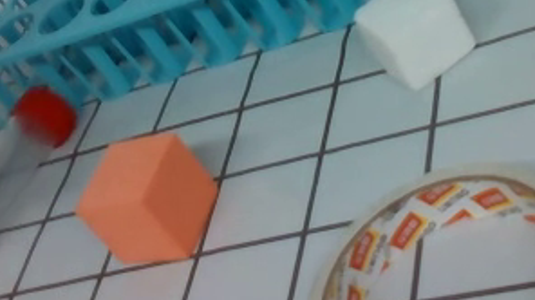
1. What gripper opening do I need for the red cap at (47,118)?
2.9cm
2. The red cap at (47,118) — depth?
52.1cm
